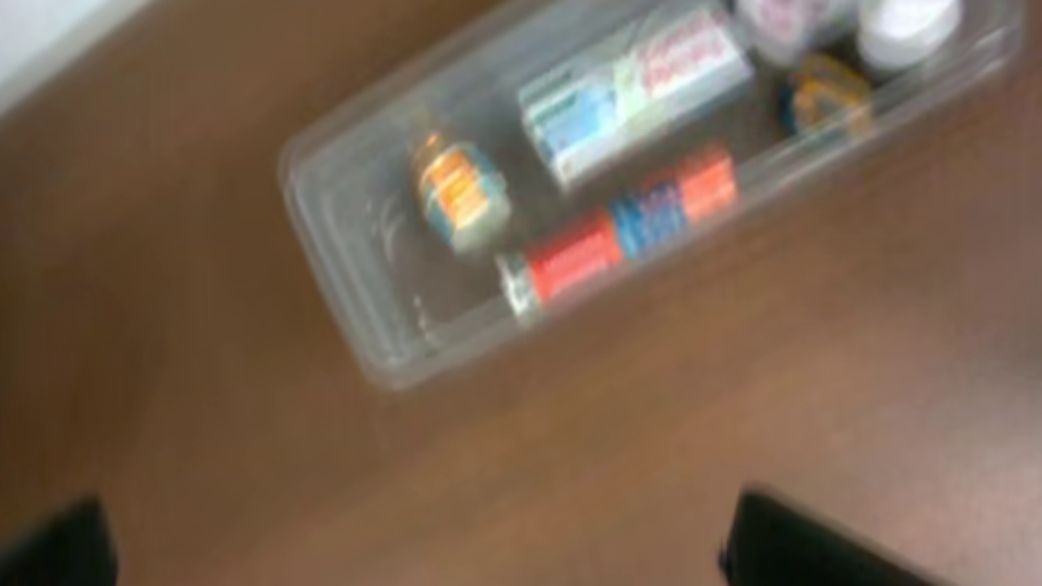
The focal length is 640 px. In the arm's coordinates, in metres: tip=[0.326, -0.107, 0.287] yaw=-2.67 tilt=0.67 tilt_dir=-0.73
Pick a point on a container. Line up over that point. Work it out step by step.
Container: pixel (418, 300)
Going straight down, the gripper lands at: (561, 438)
Gap right in the picture ≈ -0.089 m
Gap up in the picture ≈ 0.086 m
Picture right, in the arm's axes = (cos(yaw), sin(yaw)) = (cos(-2.67), sin(-2.67)) = (-0.891, -0.454)
Picture up, in the arm's axes = (-sin(yaw), cos(yaw)) = (0.454, -0.891)
Move = gap right · picture right + gap up · picture up = -0.089 · (-0.891, -0.454) + 0.086 · (0.454, -0.891) = (0.118, -0.036) m
Goal = tip + move = (0.326, -0.107) + (0.118, -0.036) = (0.444, -0.143) m
Distance to move = √(0.118² + (-0.036)²) = 0.123 m
Lined up before moving (within 0.02 m)? 0.123 ≥ 0.02, so no
